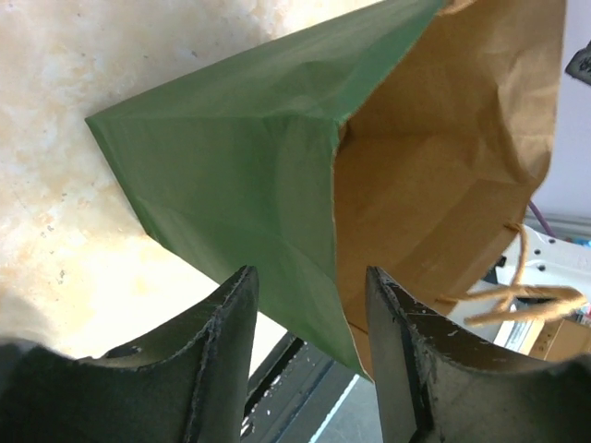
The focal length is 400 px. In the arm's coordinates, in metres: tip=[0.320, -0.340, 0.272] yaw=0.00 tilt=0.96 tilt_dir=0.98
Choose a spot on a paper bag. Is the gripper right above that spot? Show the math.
Paper bag: pixel (414, 89)
Spot straight below the gripper: (126, 215)
Error right in the image ≈ 0.163 m
Error up in the image ≈ 0.101 m
Image right, in the arm's axes = (cos(yaw), sin(yaw)) = (cos(0.00), sin(0.00)) = (1.000, 0.000)
Image up, in the arm's axes = (-sin(yaw), cos(yaw)) = (0.000, 1.000)
Move = error right × image right + error up × image up = 0.163 × (1.000, 0.000) + 0.101 × (0.000, 1.000) = (0.163, 0.101) m
Goal = tip + move = (0.320, -0.340) + (0.163, 0.101) = (0.483, -0.239) m
Length of the move = √(0.163² + 0.101²) = 0.192 m
Lined up (within 0.02 m)? 0.192 ≥ 0.02, so no
